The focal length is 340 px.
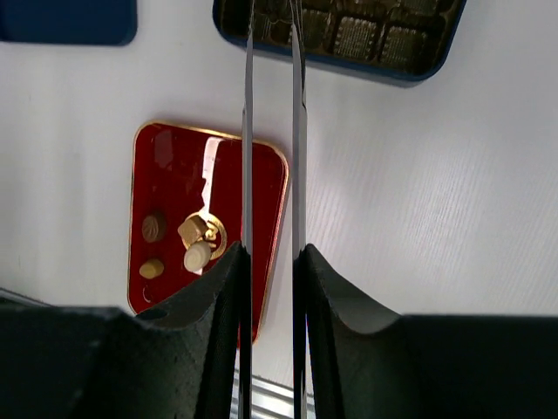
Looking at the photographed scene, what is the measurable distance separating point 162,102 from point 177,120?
2.4 centimetres

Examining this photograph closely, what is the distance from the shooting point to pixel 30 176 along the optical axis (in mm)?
418

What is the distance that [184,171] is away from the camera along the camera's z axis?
0.37 m

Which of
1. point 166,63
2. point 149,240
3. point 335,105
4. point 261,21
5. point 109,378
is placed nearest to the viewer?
point 109,378

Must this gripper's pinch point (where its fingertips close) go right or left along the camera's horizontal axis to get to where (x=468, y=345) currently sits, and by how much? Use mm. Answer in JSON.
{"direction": "right", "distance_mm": 21}

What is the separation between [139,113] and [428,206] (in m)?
0.31

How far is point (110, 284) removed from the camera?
17.03 inches

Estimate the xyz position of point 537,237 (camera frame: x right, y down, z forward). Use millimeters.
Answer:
(235, 26, 308)

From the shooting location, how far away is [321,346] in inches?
2.97

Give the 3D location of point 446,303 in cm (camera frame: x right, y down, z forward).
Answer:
(16.8, 9.5, 34.2)

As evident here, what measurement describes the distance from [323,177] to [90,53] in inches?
11.09

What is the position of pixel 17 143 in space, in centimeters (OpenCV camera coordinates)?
(-31.9, -8.0, 41.0)

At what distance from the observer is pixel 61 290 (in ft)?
1.49

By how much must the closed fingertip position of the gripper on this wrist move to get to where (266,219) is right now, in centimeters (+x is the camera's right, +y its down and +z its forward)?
(-1.2, -0.7, 21.1)

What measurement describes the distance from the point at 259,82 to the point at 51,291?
39.6cm

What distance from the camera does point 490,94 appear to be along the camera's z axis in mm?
288

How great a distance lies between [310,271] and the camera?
110mm

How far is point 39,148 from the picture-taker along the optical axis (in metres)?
0.41

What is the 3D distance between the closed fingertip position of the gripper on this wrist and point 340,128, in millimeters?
206

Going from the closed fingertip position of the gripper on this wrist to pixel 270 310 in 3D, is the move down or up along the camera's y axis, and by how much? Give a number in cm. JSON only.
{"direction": "down", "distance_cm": 9.7}

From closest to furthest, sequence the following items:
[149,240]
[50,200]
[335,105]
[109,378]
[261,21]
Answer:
[109,378]
[261,21]
[335,105]
[149,240]
[50,200]

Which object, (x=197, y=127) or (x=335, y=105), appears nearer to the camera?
(x=335, y=105)

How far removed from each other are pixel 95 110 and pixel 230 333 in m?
0.37

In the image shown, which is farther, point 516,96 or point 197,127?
point 197,127

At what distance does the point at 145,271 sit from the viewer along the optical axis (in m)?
0.39

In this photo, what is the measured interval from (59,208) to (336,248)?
1.122 ft

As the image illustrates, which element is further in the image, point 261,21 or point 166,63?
point 166,63
